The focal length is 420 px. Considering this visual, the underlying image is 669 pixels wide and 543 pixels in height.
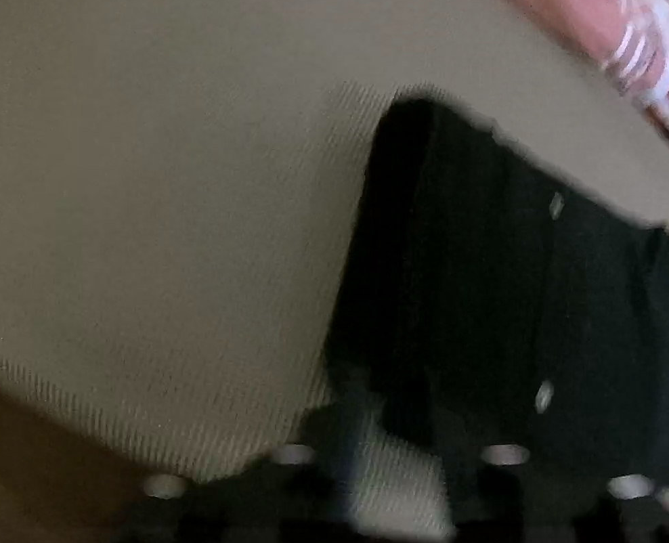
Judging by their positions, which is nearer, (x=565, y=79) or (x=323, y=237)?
(x=323, y=237)

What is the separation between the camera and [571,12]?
35.0 cm

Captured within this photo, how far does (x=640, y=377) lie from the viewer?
0.726 ft

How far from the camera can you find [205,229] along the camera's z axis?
0.173 m

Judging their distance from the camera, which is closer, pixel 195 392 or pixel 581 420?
pixel 195 392

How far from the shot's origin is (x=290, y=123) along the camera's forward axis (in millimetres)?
206

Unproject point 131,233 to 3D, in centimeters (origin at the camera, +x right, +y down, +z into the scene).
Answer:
(-8.6, -1.5, 16.1)

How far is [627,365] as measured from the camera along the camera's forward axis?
0.710ft

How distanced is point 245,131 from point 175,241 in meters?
0.066

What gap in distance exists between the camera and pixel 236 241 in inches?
6.97

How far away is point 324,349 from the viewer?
0.177 metres

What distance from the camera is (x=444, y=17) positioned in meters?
0.298

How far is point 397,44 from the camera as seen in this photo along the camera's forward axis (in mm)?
260

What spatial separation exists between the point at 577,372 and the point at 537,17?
421 mm

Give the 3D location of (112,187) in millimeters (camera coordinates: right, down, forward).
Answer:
(-99, -36, 163)

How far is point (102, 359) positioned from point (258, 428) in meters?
0.067

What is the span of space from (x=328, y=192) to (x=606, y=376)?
19.2cm

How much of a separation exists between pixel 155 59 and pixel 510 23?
13.79 inches

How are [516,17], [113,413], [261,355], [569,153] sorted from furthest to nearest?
[516,17]
[569,153]
[261,355]
[113,413]

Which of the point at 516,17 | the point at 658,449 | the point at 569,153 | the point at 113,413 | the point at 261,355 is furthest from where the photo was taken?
the point at 516,17

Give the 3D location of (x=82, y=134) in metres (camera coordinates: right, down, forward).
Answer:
(-0.121, -0.062, 0.163)

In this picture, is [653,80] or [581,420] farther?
[653,80]

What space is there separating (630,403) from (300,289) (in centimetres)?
21.9
